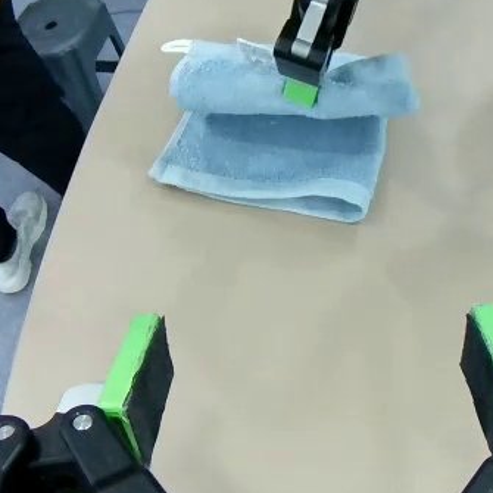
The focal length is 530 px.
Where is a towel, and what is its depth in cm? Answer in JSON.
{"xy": [245, 146], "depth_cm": 44.6}
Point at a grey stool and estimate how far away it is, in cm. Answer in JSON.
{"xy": [68, 28], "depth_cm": 126.4}
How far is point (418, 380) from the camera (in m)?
0.337
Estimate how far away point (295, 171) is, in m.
0.434
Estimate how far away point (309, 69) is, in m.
0.309
